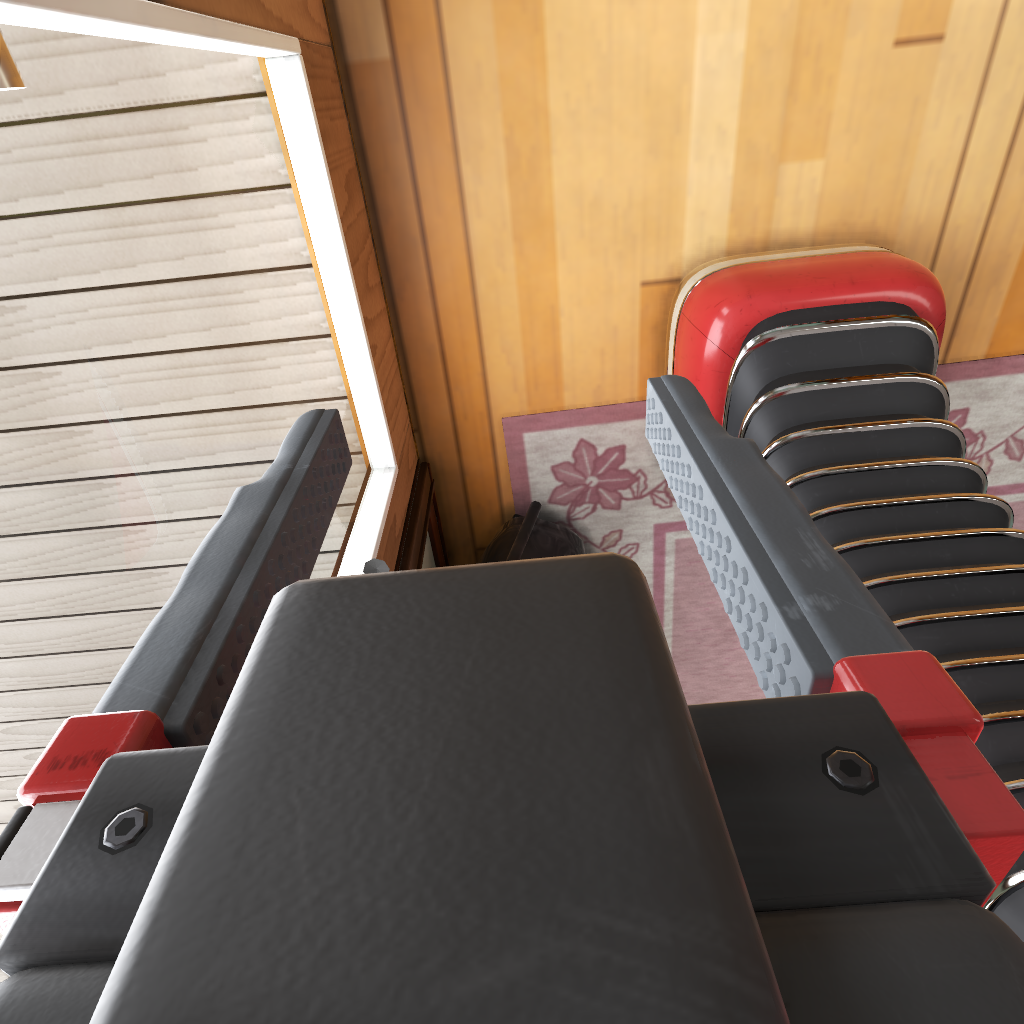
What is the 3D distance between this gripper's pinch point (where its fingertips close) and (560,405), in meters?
1.240

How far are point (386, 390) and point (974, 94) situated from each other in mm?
1153

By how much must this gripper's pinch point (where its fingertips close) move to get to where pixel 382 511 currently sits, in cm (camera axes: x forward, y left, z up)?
(88.8, 21.7, -2.4)

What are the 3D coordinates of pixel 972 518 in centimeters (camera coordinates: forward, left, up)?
(87.5, -65.2, -0.9)

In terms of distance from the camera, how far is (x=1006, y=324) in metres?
1.300

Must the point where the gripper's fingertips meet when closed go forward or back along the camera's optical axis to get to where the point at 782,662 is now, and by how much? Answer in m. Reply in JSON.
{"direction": "back", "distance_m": 0.081}

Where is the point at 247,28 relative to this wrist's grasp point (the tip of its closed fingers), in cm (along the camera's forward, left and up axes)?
(48.4, 27.4, 48.5)

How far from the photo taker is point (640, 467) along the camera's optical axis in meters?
1.473

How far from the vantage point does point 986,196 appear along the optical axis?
45.65 inches

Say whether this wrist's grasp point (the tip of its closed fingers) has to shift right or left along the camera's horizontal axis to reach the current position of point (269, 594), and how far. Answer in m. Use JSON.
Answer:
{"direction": "left", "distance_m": 0.038}

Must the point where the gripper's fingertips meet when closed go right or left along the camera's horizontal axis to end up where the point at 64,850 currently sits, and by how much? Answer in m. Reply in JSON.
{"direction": "left", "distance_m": 0.037}

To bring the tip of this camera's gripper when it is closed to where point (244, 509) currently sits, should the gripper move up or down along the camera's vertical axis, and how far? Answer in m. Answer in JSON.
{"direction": "down", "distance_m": 0.024}

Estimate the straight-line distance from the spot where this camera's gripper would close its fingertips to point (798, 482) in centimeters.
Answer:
89.0

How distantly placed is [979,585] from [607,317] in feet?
2.631

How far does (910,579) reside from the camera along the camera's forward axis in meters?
0.781

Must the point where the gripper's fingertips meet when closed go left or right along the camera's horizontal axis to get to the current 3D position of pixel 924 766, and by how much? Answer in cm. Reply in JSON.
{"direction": "right", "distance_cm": 4.9}

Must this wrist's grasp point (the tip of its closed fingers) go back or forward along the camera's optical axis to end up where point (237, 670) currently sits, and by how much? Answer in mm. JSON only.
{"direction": "back", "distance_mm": 72}

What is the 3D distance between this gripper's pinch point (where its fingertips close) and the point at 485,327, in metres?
1.170

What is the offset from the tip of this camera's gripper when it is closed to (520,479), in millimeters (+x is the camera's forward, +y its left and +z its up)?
(1318, -25, 54)

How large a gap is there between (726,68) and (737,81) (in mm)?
29
